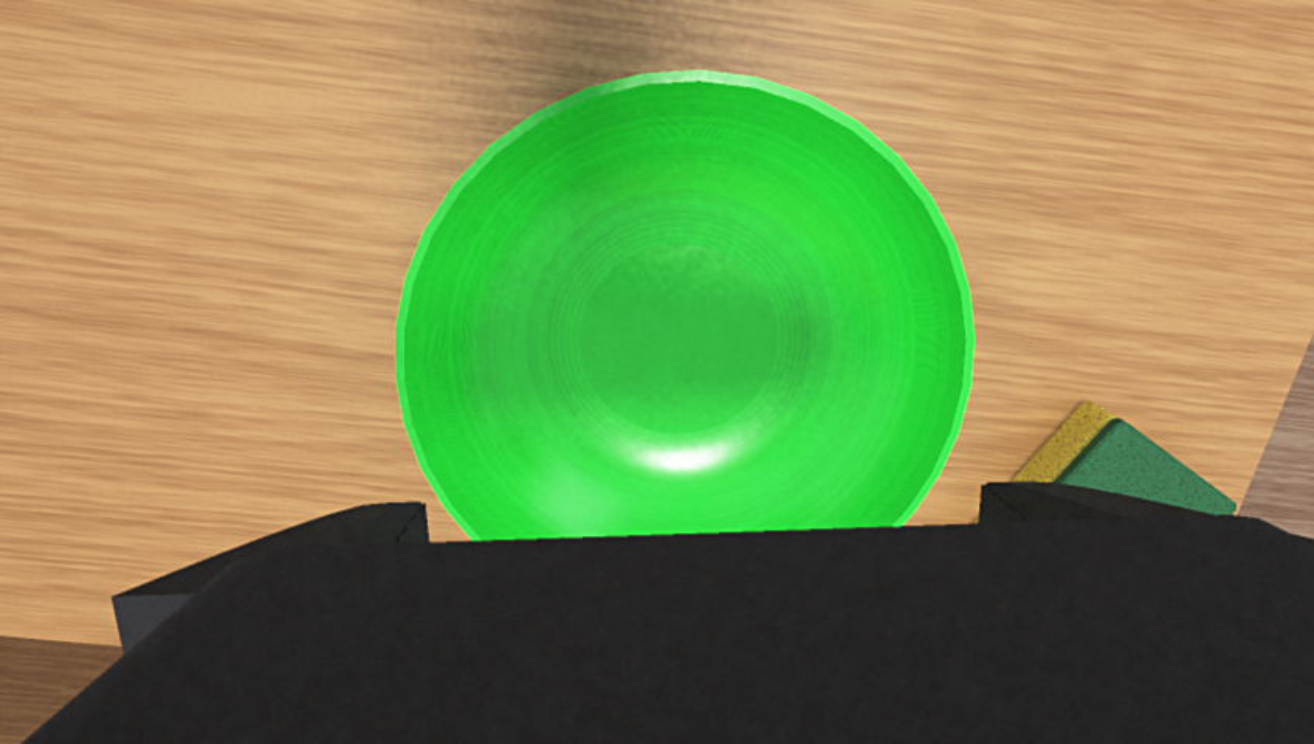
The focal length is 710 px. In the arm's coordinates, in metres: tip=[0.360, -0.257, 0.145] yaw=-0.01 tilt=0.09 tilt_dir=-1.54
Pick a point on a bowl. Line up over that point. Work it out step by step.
Bowl: at (684, 320)
Spot straight below the gripper: (668, 316)
Gap right in the image ≈ 0.006 m
Gap up in the image ≈ -0.002 m
Image right, in the arm's axes = (cos(yaw), sin(yaw)) = (cos(-0.01), sin(-0.01)) = (1.000, -0.010)
Image up, in the arm's axes = (-sin(yaw), cos(yaw)) = (0.010, 1.000)
Move = gap right × image right + gap up × image up = 0.006 × (1.000, -0.010) + (-0.002) × (0.010, 1.000) = (0.006, -0.002) m
Target = tip + move = (0.360, -0.257) + (0.006, -0.002) = (0.366, -0.259) m
Length of the move = √(0.006² + (-0.002)²) = 0.006 m
Lined up to begin with (within 0.02 m)? 0.006 < 0.02, so yes
